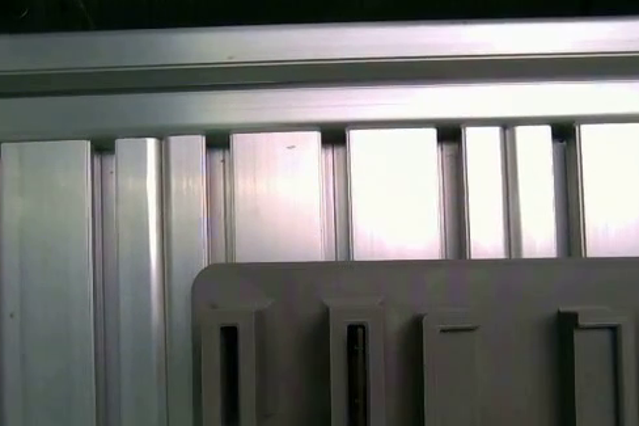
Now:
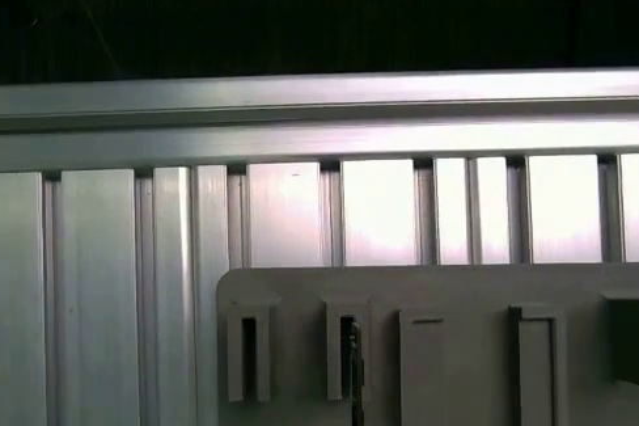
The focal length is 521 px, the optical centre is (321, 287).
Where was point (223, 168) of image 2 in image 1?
[201, 139]
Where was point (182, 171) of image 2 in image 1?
[151, 142]
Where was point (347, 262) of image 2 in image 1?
[355, 256]
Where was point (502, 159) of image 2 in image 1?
[546, 128]
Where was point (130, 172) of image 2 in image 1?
[86, 144]
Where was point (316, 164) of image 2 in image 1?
[316, 134]
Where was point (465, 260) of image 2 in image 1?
[501, 253]
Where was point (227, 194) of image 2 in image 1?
[206, 172]
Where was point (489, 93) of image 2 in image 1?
[530, 47]
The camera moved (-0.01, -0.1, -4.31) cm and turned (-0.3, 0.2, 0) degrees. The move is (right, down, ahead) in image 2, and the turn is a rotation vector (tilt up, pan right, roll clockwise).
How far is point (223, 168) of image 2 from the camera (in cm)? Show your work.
In image 1: (201, 139)
Lens distortion: small
With the camera's turn undone = (201, 139) rotated by (0.3, -0.2, 0) degrees = (199, 136)
Parallax in y = 136 - 168 = -32 px
Pixels from centre = 136 - 287 = -151 px
Depth = (focal length · move down - pixels from centre · move ahead) / parallax = (521 · (-0.1) - (-151) · (-4.31)) / (-32) = (-52.1 - 650.81) / (-32) = -702.91 / (-32) = 22.0 cm
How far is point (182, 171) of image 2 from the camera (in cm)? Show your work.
In image 1: (151, 142)
Lens distortion: small
With the camera's turn undone = (151, 142) rotated by (0.3, -0.2, 0) degrees = (149, 139)
Parallax in x = 149 - 182 = -33 px
Pixels from centre = 149 - 321 = -172 px
Depth = (focal length · move right - pixels from centre · move ahead) / parallax = (521 · (-0.01) - (-172) · (-4.31)) / (-33) = (-5.21 - 741.32) / (-33) = -746.53 / (-33) = 22.6 cm
